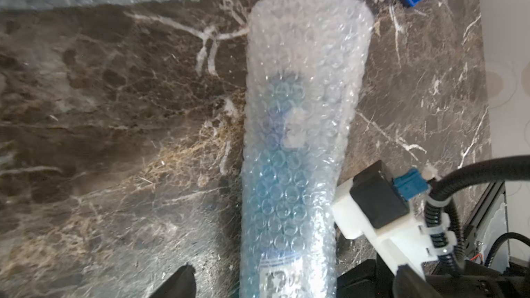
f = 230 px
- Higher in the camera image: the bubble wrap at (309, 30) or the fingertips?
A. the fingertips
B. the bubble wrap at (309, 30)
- B
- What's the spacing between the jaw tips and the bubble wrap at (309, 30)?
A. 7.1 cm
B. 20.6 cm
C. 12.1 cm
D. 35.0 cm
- C
